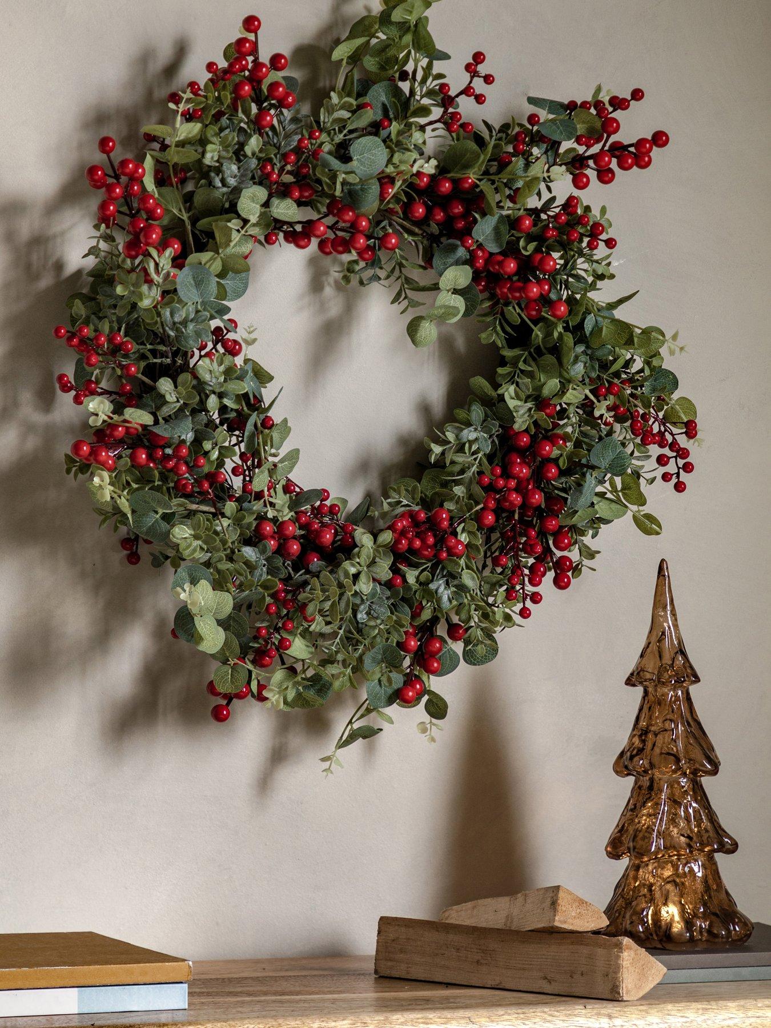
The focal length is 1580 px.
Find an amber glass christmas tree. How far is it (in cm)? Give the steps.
Pixel: (670, 807)
Edges: (661, 563), (677, 946)
Size in pixels = √((677 − 661)² + (946 − 563)²) = 383 px
Actual size ≈ 27.8 cm
Distance = focal length × actual size / size in pixels = 1580 × 27.8 / 383 = 114.7 cm
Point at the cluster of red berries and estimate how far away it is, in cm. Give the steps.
Pixel: (526, 514)
Edges: (529, 615), (541, 403)
Size in pixels = √((541 − 529)² + (615 − 403)²) = 212 px
Actual size ≈ 15.9 cm
Distance = focal length × actual size / size in pixels = 1580 × 15.9 / 212 = 118.5 cm
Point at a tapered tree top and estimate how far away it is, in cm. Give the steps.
Pixel: (663, 643)
Edges: (663, 685), (664, 560)
Size in pixels = √((664 − 663)² + (685 − 560)²) = 125 px
Actual size ≈ 9.2 cm
Distance = focal length × actual size / size in pixels = 1580 × 9.2 / 125 = 116.3 cm
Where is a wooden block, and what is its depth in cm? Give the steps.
Pixel: (515, 958)
Edges: (377, 946), (663, 975)
Size in pixels = √((663 − 377)² + (975 − 946)²) = 287 px
Actual size ≈ 18.7 cm
Distance = focal length × actual size / size in pixels = 1580 × 18.7 / 287 = 102.9 cm
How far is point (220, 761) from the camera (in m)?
1.17
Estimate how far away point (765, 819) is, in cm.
133.5
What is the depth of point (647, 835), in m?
1.15
